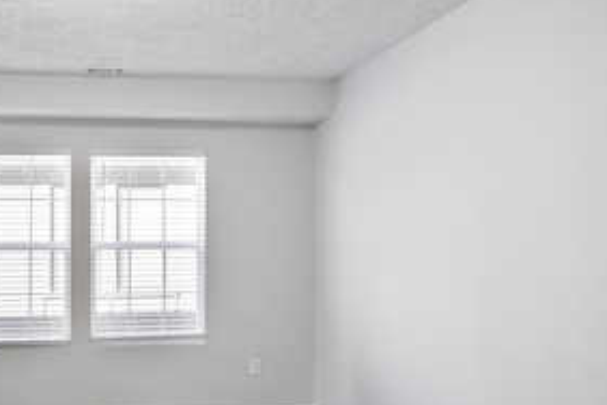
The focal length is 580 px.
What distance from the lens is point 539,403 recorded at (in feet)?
8.39

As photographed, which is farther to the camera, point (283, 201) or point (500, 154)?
point (283, 201)

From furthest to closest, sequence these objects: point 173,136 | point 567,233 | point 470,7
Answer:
point 173,136, point 470,7, point 567,233

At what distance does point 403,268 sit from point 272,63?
150 cm

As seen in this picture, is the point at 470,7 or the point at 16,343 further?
the point at 16,343

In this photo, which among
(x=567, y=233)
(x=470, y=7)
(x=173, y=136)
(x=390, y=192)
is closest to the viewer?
(x=567, y=233)

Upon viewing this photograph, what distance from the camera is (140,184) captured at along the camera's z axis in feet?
14.0

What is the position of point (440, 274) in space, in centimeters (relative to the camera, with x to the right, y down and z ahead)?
(65, 38, 321)

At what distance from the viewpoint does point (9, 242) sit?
388 cm

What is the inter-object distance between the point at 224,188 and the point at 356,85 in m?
1.21

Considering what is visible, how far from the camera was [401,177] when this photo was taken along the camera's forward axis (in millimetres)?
3578

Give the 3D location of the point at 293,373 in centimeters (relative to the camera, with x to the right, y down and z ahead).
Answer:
(-11, 135, 465)

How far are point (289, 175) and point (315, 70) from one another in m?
0.93

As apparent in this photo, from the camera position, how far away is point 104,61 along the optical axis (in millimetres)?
3492

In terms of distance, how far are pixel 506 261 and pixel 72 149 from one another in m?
2.94

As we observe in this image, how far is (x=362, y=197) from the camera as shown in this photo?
4012mm

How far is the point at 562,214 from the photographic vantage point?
250 cm

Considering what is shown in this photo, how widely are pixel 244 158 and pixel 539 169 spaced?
93.9 inches

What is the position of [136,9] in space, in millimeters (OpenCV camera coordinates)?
(-803, -920, 2722)

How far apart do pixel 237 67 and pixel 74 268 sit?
187 centimetres

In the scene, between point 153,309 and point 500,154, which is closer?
point 500,154

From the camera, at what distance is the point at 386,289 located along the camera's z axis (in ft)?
12.2

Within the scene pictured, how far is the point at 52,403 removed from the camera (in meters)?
3.94
